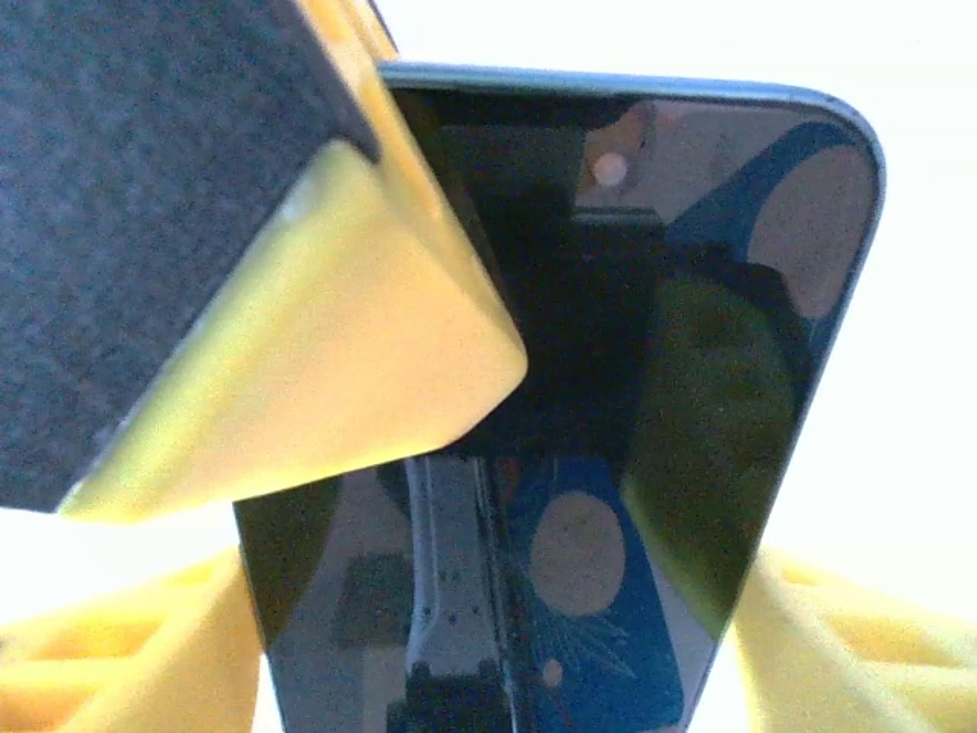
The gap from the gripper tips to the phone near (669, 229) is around 0.060 m.
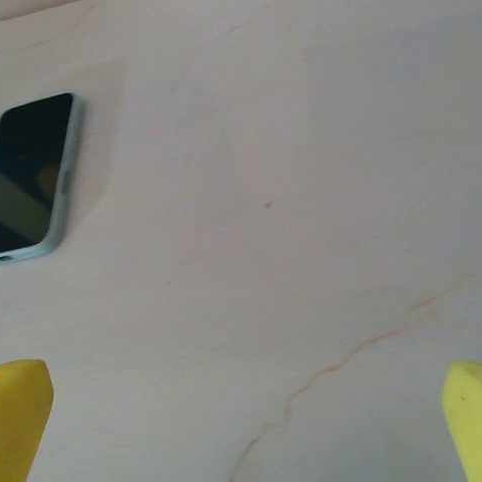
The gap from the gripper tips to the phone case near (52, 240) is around 0.206 m.
